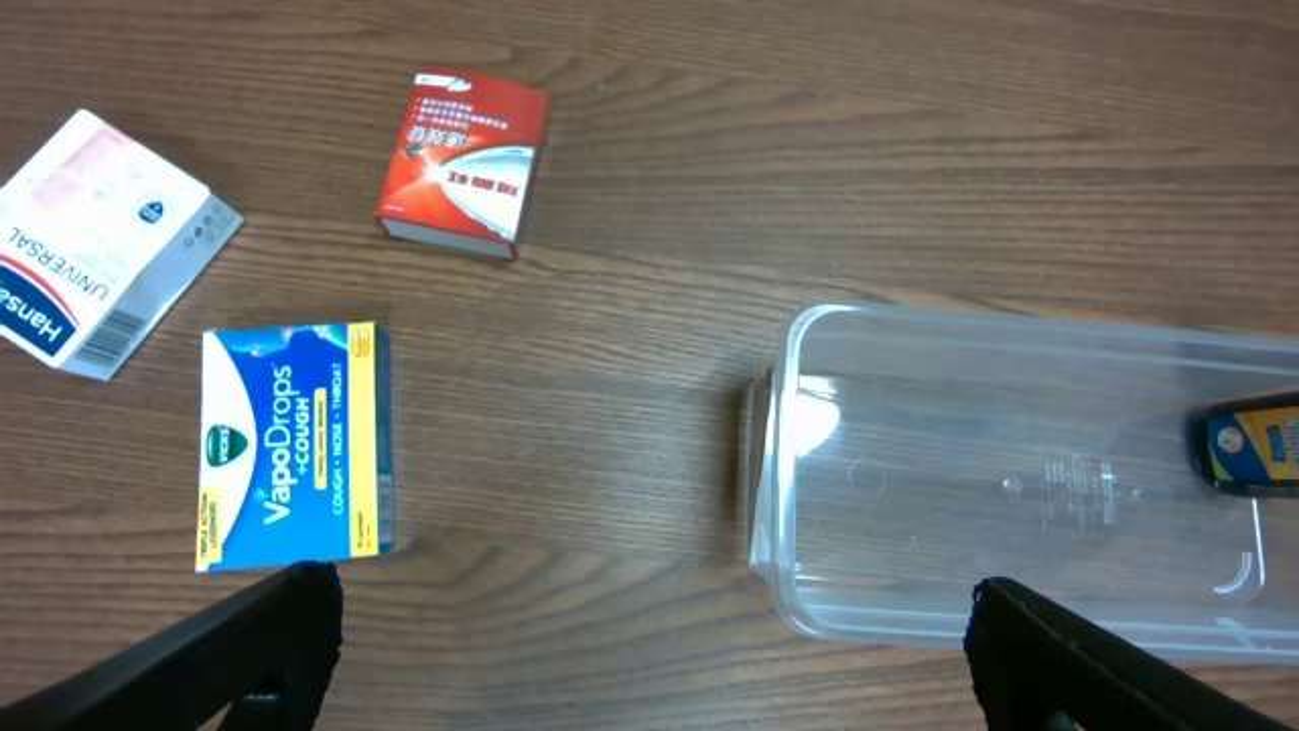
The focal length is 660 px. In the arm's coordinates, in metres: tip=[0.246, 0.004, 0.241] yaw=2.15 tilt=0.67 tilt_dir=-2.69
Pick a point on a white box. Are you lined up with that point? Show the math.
White box: pixel (114, 226)
Going straight down, the gripper lands at: (599, 533)
Offset right in the image ~ -0.235 m
Offset up in the image ~ 0.142 m
Image right, in the arm's axes = (cos(yaw), sin(yaw)) = (cos(2.15), sin(2.15)) = (-0.547, 0.837)
Image up, in the arm's axes = (-sin(yaw), cos(yaw)) = (-0.837, -0.547)
Move = offset right * image right + offset up * image up = -0.235 * (-0.547, 0.837) + 0.142 * (-0.837, -0.547) = (0.010, -0.274) m
Goal = tip + move = (0.246, 0.004) + (0.010, -0.274) = (0.256, -0.270) m
Distance to move = sqrt(0.010**2 + (-0.274)**2) = 0.274 m
Lined up (within 0.02 m)? 0.274 >= 0.02, so no
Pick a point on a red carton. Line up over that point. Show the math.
Red carton: pixel (467, 153)
Going straight down, the gripper lands at: (599, 533)
Offset right in the image ~ -0.073 m
Offset up in the image ~ 0.190 m
Image right, in the arm's axes = (cos(yaw), sin(yaw)) = (cos(2.15), sin(2.15)) = (-0.547, 0.837)
Image up, in the arm's axes = (-sin(yaw), cos(yaw)) = (-0.837, -0.547)
Move = offset right * image right + offset up * image up = -0.073 * (-0.547, 0.837) + 0.190 * (-0.837, -0.547) = (-0.119, -0.165) m
Goal = tip + move = (0.246, 0.004) + (-0.119, -0.165) = (0.127, -0.161) m
Distance to move = sqrt((-0.119)**2 + (-0.165)**2) = 0.203 m
Lined up already (within 0.02 m)? 0.203 >= 0.02, so no
